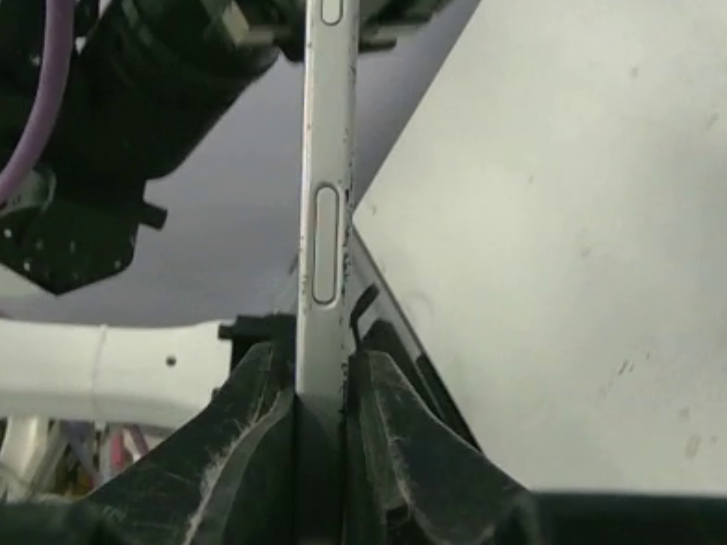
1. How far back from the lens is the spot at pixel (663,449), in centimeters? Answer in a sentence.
The z-distance from the camera to the spot at pixel (663,449) is 41.4cm.
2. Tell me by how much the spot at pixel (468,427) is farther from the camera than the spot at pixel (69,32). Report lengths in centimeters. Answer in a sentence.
The range offset of the spot at pixel (468,427) beyond the spot at pixel (69,32) is 29.2cm.
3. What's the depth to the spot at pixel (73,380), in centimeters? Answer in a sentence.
Along the camera's viewing axis, the spot at pixel (73,380) is 48.8cm out.
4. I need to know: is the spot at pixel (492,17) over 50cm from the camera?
yes
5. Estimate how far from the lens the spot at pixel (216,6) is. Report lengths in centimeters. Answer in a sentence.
The picture puts the spot at pixel (216,6) at a depth of 21.7cm.
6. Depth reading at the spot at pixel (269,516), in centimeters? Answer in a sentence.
Looking through the camera, the spot at pixel (269,516) is about 9.5cm away.
